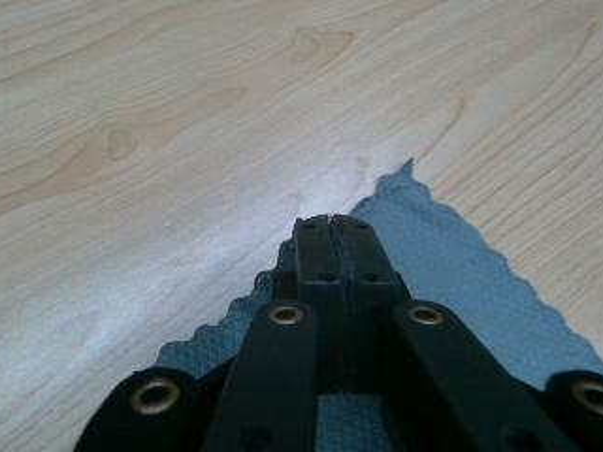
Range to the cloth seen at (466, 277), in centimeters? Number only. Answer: 14.7
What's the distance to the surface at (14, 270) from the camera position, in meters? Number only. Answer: 0.134
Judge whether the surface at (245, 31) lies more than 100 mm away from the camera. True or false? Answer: True
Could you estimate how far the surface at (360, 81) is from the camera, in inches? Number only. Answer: 7.6
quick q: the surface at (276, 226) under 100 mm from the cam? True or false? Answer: False
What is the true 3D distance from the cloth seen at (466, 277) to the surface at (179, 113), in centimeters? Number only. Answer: 13.0
